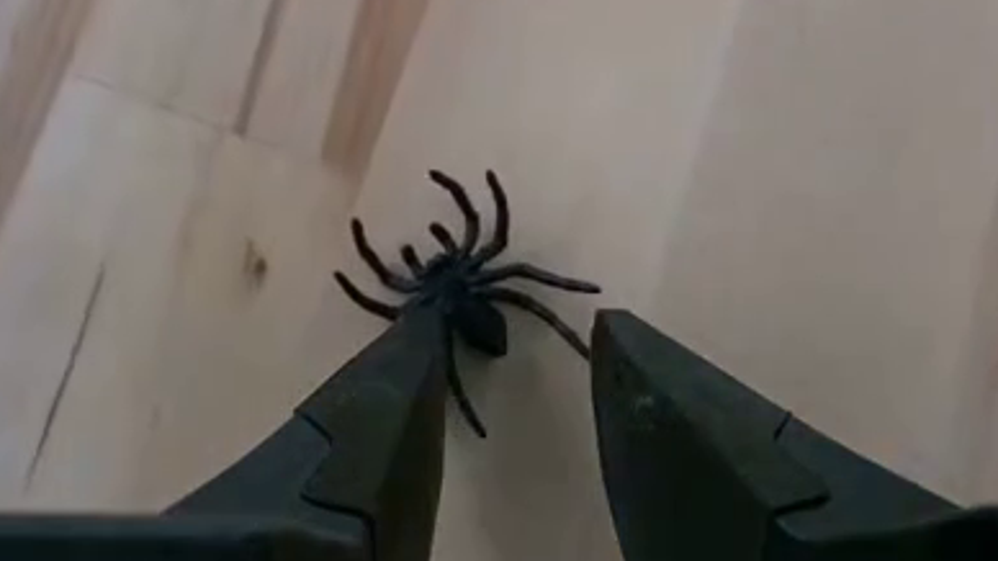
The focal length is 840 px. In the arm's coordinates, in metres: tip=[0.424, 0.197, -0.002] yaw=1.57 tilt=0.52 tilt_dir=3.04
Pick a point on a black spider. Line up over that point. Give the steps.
Black spider: at (448, 281)
Where the gripper would land: (523, 353)
Offset right in the image ≈ -0.010 m
Offset up in the image ≈ 0.009 m
Image right, in the arm's axes = (cos(yaw), sin(yaw)) = (cos(1.57), sin(1.57)) = (0.001, 1.000)
Image up, in the arm's axes = (-sin(yaw), cos(yaw)) = (-1.000, 0.001)
Move = offset right · image right + offset up · image up = -0.010 · (0.001, 1.000) + 0.009 · (-1.000, 0.001) = (-0.009, -0.010) m
Goal = tip + move = (0.424, 0.197) + (-0.009, -0.010) = (0.415, 0.187) m
Distance to move = √((-0.009)² + (-0.010)²) = 0.013 m
Already lined up (within 0.02 m)? 0.013 < 0.02, so yes
